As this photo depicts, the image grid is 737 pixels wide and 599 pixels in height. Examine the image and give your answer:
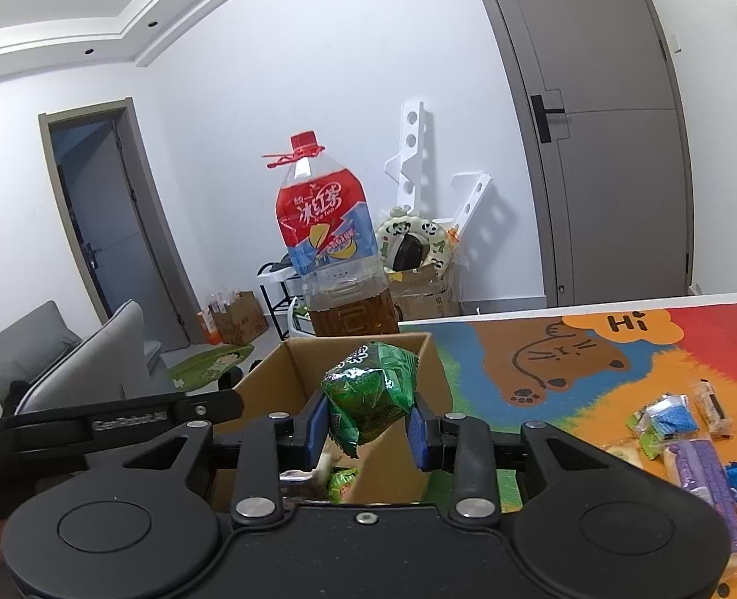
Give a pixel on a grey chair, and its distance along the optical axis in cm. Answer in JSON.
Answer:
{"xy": [85, 371], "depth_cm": 37.7}

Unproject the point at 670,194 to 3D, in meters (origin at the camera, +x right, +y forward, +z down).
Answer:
(1.484, 1.346, -0.529)

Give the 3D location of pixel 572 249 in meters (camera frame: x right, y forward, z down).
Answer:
(1.031, 1.684, -0.256)

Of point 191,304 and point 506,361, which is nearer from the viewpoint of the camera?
point 506,361

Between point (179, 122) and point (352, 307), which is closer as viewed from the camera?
point (352, 307)

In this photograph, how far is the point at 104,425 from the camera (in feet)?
0.384

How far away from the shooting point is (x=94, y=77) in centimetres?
180.4

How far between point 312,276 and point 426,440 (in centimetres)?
35.9

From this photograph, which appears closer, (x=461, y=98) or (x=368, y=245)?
(x=368, y=245)

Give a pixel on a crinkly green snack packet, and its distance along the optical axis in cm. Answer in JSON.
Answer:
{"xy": [371, 396], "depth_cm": 12.7}

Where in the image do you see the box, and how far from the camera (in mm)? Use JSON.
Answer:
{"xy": [296, 376], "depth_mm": 373}

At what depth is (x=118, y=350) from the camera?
459 millimetres

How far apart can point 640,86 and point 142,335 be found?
2084 millimetres

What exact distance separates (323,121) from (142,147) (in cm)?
149.8

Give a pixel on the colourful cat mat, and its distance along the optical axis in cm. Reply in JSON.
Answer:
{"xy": [582, 361], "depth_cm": 35.7}

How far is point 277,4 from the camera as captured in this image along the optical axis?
5.366ft

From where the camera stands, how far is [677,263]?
4.764ft

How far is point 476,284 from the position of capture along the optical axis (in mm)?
1971

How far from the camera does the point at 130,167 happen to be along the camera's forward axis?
7.509 ft

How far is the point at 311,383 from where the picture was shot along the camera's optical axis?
0.372 m

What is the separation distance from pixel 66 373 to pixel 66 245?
6.766 feet
